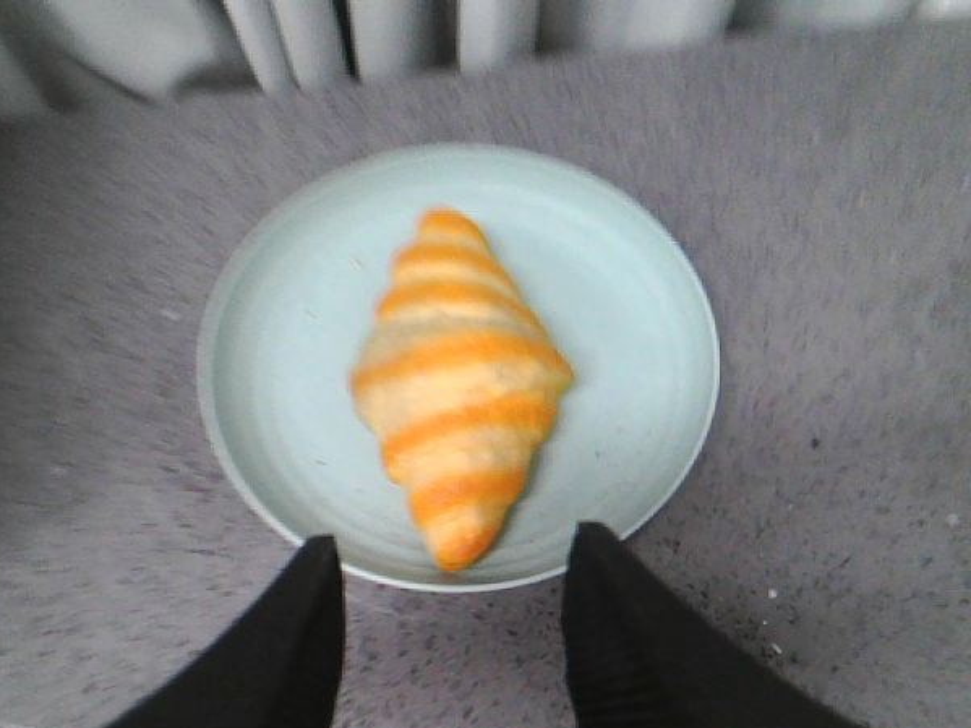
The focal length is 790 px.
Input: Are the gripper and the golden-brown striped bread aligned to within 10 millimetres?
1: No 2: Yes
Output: 1
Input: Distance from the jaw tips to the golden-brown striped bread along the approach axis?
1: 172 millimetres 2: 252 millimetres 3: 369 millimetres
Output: 1
